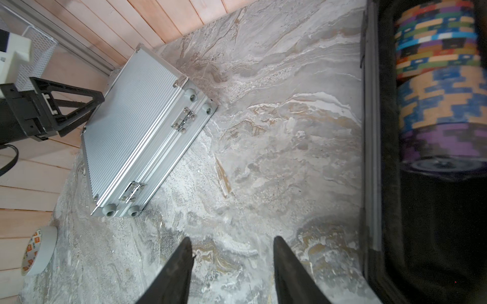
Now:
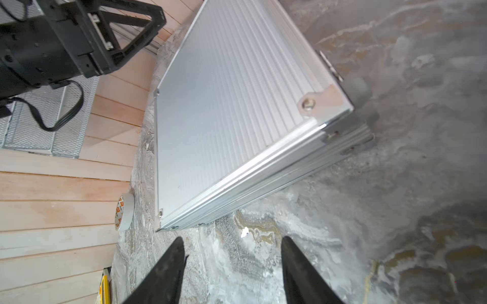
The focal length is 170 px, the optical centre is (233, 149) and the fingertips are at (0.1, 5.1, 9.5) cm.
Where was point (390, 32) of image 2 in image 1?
[286, 113]
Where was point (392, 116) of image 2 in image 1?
[286, 165]
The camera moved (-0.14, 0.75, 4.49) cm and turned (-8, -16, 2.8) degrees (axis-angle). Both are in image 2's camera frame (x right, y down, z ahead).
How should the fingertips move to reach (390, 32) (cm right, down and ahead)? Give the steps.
Same point in image 1: (286, 113)
Lens distortion: small
With the camera's turn undone = (286, 113) rotated by (8, 16, -2.8) degrees = (346, 75)
Parallax in x = 346 - 390 = -44 px
Pixels from centre = 346 - 233 = 113 px
Depth = (focal length * move right - pixels from centre * move ahead) / parallax = (170 * (-0.14) - 113 * 4.49) / (-44) = (-23.8 - 507.37) / (-44) = -531.17 / (-44) = 12.1 cm
Right of the camera: about 11.2 cm
Down from the camera: about -7.8 cm
Offset = (right, down, depth) - fingertips = (11.2, -7.8, 12.1) - (0.1, 5.1, 9.5) = (11.1, -12.9, 2.6) cm
Between the fingers? no
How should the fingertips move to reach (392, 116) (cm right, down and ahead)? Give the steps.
Same point in image 1: (286, 165)
Lens distortion: small
With the camera's turn undone = (286, 165) rotated by (8, 16, -2.8) degrees = (345, 137)
Parallax in x = 345 - 392 = -47 px
Pixels from centre = 345 - 233 = 112 px
Depth = (focal length * move right - pixels from centre * move ahead) / parallax = (170 * (-0.14) - 112 * 4.49) / (-47) = (-23.8 - 502.88) / (-47) = -526.68 / (-47) = 11.2 cm
Right of the camera: about 10.5 cm
Down from the camera: about -2.0 cm
Offset = (right, down, depth) - fingertips = (10.5, -2.0, 11.2) - (0.1, 5.1, 9.5) = (10.4, -7.1, 1.7) cm
Between the fingers? no
